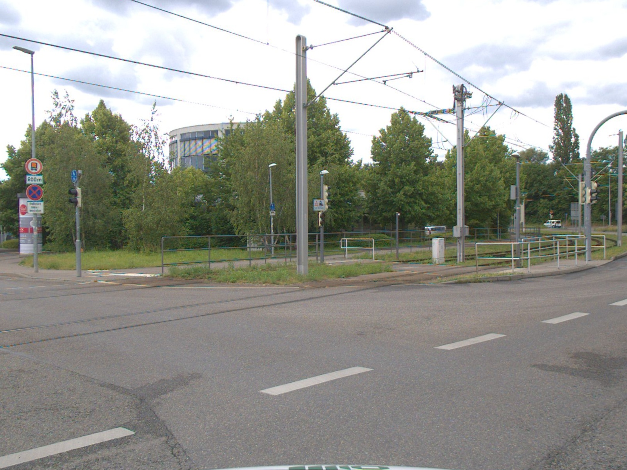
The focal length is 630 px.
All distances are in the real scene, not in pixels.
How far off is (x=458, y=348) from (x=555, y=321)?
303 cm

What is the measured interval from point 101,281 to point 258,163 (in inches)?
718

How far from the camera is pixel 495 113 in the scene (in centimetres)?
2977

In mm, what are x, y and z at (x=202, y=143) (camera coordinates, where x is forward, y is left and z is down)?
(68263, 12032, -9438)

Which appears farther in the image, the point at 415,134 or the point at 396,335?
the point at 415,134

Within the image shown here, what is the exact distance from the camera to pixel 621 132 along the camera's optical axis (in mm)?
39913

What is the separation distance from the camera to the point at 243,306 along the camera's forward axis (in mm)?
13121

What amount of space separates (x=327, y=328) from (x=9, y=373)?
4.60 metres

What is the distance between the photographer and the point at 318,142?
154ft

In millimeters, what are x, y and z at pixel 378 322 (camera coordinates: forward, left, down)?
(10616, -1083, 1389)

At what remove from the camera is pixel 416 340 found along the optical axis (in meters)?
8.88

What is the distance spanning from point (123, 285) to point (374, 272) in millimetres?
8604

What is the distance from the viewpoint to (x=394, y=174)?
51.0 metres

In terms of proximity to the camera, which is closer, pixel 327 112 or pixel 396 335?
pixel 396 335

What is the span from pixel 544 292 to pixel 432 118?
62.0ft

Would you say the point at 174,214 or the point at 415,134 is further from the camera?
the point at 415,134

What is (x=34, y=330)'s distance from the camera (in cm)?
1035

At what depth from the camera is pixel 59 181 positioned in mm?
40019

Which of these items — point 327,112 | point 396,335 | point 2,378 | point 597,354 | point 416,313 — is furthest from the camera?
point 327,112

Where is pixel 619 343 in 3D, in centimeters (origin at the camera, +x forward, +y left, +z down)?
(849, -408, 138)

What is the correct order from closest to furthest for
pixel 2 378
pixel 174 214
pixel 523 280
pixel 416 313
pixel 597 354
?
pixel 2 378 < pixel 597 354 < pixel 416 313 < pixel 523 280 < pixel 174 214

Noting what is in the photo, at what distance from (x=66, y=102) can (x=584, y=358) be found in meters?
38.5

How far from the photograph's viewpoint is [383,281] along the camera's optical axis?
19.2 meters
